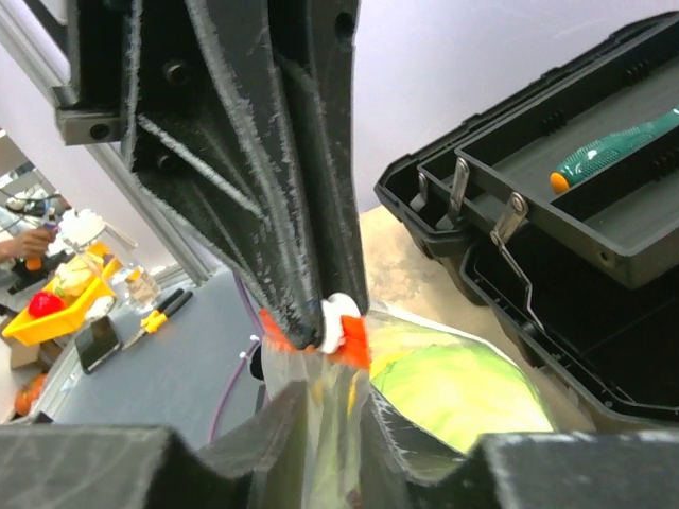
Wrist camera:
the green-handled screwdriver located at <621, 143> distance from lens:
252 mm.
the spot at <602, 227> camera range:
248 mm.
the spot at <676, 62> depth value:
325 mm.
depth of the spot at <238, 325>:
663 mm.
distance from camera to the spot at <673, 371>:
298 mm.
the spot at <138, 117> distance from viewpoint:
130 mm.
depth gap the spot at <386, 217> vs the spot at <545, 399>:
349 mm.
